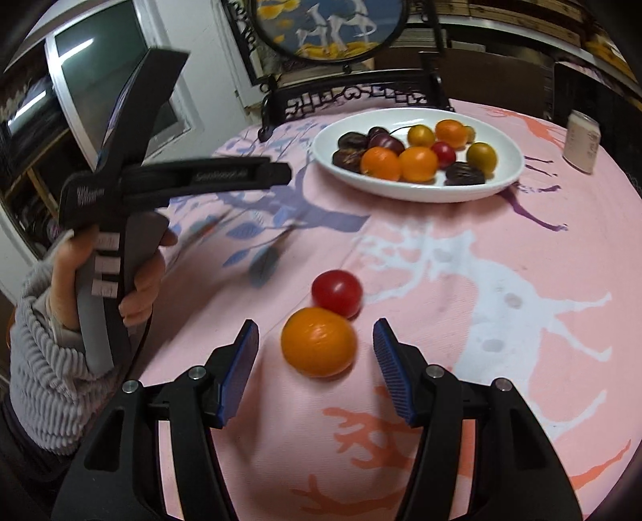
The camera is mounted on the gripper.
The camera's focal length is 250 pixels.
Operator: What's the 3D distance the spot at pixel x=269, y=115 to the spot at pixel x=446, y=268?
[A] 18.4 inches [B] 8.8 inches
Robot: A
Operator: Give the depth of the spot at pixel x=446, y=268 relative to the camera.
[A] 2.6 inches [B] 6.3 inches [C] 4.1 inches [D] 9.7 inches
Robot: B
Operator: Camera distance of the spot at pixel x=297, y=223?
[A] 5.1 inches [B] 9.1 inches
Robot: B
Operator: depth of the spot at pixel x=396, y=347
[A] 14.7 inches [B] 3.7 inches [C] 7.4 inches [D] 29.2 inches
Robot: B
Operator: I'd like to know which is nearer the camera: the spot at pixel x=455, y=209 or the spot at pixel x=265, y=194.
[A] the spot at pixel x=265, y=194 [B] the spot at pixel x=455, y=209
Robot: B
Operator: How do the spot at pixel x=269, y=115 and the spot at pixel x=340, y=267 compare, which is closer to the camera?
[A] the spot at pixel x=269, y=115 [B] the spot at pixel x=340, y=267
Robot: B
